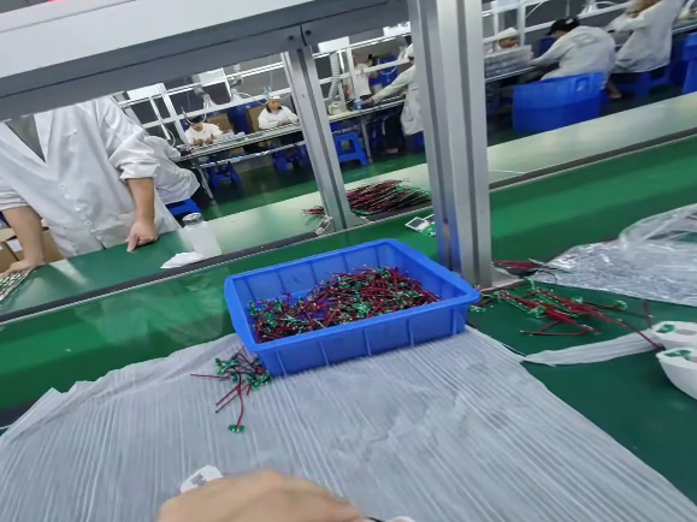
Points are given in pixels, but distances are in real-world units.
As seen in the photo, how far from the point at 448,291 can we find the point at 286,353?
199 mm

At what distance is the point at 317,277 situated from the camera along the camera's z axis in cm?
54.3

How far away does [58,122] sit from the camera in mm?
735

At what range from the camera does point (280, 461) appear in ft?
1.08

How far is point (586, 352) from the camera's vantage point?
0.43 meters

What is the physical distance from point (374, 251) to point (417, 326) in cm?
16.4

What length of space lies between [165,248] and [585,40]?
472.4 cm

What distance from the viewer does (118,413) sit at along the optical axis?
0.38 meters

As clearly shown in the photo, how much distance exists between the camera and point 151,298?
108.9 cm

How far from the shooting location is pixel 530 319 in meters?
0.48

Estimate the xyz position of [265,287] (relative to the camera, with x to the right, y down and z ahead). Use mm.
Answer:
(-112, 50, 524)

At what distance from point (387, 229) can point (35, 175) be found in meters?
0.89

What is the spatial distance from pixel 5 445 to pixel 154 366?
17.7 cm

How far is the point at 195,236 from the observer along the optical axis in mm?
733

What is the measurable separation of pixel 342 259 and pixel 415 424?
268 mm

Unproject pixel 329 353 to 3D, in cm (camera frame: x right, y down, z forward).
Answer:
(-2.2, 12.9, 42.2)

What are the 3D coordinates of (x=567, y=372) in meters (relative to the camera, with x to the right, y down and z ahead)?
(0.178, 0.126, 0.416)

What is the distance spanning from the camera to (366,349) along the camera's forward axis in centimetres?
43.5
